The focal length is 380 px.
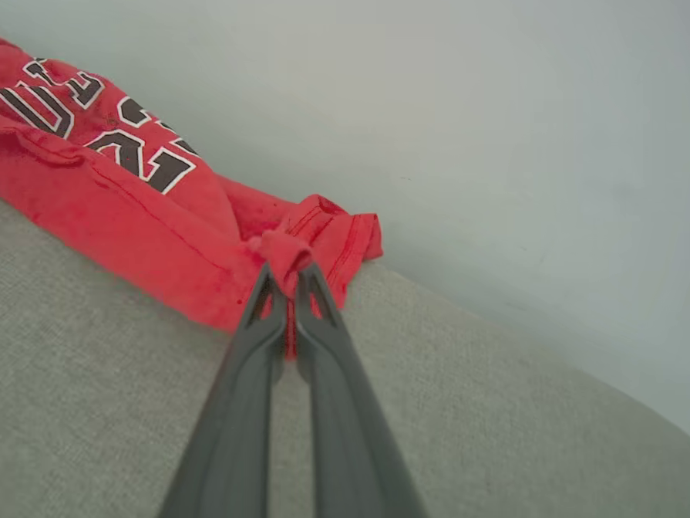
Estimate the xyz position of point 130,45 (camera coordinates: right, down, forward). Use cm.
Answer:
(-24.2, -24.4, 38.6)

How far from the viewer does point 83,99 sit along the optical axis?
26.8cm

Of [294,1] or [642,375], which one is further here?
[642,375]

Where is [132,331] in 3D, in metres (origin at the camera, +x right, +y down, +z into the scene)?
(-0.119, 0.041, 0.196)

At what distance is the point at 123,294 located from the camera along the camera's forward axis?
20.7 cm

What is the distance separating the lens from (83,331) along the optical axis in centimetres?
18.5

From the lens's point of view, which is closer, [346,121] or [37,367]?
[37,367]

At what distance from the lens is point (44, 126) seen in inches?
9.25

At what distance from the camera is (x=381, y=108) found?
0.362 m

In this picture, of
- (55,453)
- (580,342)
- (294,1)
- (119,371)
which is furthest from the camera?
(580,342)

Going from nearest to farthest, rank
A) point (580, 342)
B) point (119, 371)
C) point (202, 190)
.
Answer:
point (119, 371) < point (202, 190) < point (580, 342)

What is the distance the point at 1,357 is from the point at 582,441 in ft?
1.186

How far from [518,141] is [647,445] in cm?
25.8

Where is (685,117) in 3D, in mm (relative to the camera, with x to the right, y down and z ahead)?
(251, -105, 304)

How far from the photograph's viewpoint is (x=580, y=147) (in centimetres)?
33.9

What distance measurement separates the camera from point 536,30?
0.290 meters

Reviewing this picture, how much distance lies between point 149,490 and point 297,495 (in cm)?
7.0

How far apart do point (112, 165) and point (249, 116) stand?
8.52 inches

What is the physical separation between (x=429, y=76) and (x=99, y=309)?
1.025 ft

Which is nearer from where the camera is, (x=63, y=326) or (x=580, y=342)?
(x=63, y=326)

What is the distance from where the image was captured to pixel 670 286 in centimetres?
40.5

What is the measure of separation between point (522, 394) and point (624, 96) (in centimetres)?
23.4

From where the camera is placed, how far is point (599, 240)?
1.291 feet
